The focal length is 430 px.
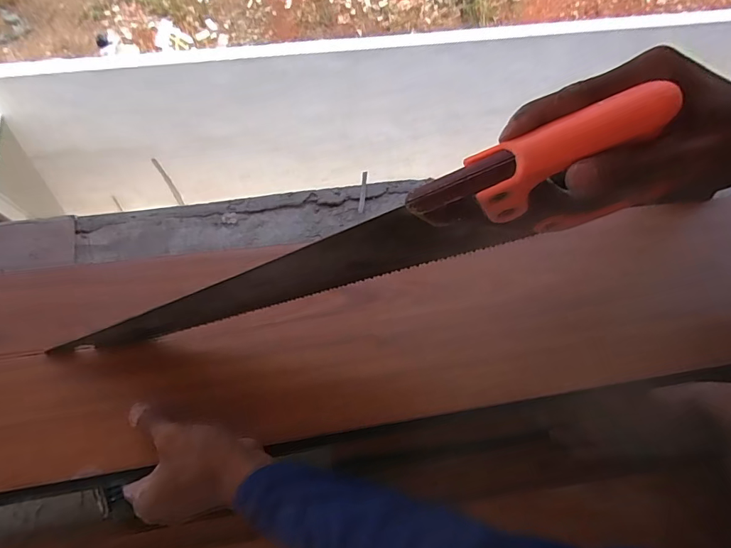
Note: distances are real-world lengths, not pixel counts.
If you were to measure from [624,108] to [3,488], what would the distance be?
1.652ft

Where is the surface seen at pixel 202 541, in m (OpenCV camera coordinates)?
(-0.156, 0.256, 0.411)

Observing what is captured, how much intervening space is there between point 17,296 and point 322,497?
13.72 inches

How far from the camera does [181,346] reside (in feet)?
1.329

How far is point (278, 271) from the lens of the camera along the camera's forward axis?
1.034 ft

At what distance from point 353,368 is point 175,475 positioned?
170mm

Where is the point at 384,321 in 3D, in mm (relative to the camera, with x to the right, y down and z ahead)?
(19, 48, 436)

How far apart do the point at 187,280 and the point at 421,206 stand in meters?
0.283

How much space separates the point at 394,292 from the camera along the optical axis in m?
0.447

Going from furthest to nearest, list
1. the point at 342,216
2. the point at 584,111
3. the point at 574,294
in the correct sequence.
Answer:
the point at 342,216, the point at 574,294, the point at 584,111

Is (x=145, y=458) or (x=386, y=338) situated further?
(x=386, y=338)

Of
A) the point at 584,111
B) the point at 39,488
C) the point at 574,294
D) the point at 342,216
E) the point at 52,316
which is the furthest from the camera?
the point at 342,216

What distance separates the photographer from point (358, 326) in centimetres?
43.1

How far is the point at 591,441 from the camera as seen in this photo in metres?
0.451

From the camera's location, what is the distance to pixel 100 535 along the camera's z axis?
42.0cm

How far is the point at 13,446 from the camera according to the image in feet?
1.158

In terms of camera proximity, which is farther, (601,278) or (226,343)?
(601,278)

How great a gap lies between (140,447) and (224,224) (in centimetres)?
29.8

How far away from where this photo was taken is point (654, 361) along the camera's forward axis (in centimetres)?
43.1

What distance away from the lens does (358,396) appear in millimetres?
400

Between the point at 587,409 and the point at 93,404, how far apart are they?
47.7cm

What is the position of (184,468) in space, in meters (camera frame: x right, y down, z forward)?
(-0.134, 0.145, 0.319)

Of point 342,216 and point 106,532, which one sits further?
point 342,216
